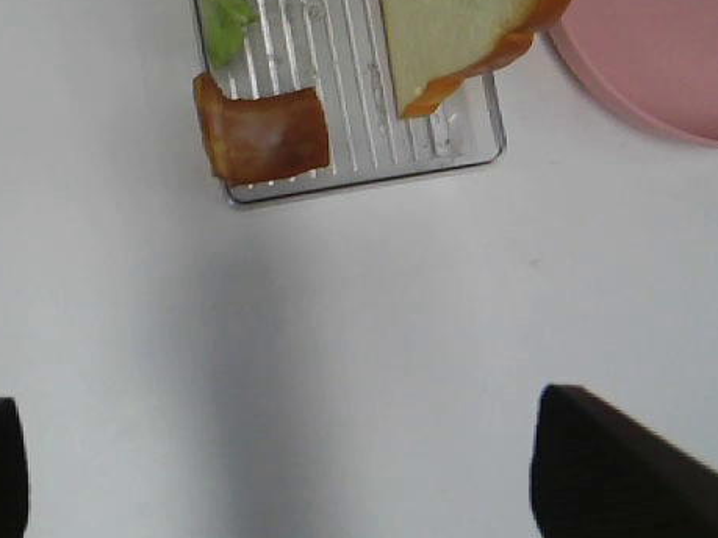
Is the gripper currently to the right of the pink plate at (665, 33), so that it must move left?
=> no
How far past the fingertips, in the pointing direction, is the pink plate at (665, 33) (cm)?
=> 33.2 cm
